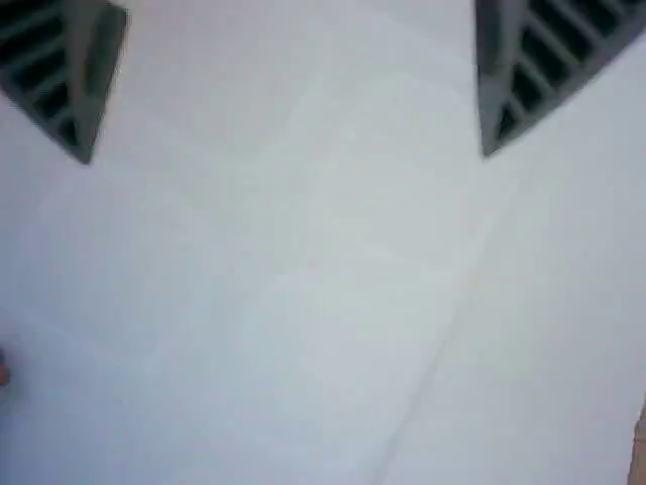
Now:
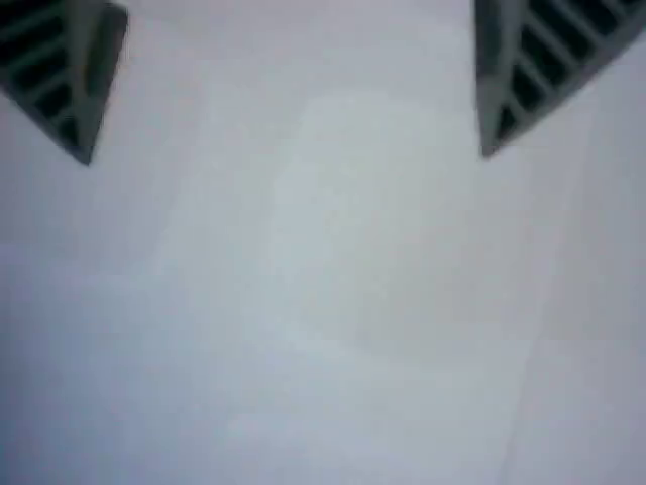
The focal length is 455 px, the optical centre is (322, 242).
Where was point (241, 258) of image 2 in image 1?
[327, 246]
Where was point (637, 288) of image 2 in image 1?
[608, 265]
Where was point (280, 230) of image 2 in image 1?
[353, 227]
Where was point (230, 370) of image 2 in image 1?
[321, 320]
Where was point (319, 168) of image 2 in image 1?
[379, 184]
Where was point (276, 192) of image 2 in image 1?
[350, 201]
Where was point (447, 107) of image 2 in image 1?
[468, 141]
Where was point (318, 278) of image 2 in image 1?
[379, 259]
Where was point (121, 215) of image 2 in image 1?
[249, 218]
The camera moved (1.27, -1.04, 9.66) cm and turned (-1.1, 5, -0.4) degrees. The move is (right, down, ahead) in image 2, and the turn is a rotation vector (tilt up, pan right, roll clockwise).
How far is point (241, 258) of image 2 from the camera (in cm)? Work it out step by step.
Match in image 1: (327, 246)
Lens distortion: small
With the camera's turn undone = (327, 246) rotated by (1.1, -5, 0.4) degrees = (287, 237)
Disparity in x = 287 - 241 = 46 px
Pixels from centre = 287 - 322 = -35 px
Depth = (focal length * move right - pixels from centre * move ahead) / disparity = (455 * 1.27 - (-35) * 9.66) / 46 = (577.85 - (-338.1)) / 46 = 915.95 / 46 = 19.9 cm
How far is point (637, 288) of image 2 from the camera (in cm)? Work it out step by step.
Match in image 1: (608, 265)
Lens distortion: small
With the camera's turn undone = (608, 265) rotated by (1.1, -5, 0.4) degrees = (555, 257)
Disparity in x = 555 - 637 = -82 px
Pixels from centre = 555 - 322 = 233 px
Depth = (focal length * move right - pixels from centre * move ahead) / disparity = (455 * 1.27 - 233 * 9.66) / (-82) = (577.85 - 2250.78) / (-82) = -1672.93 / (-82) = 20.4 cm
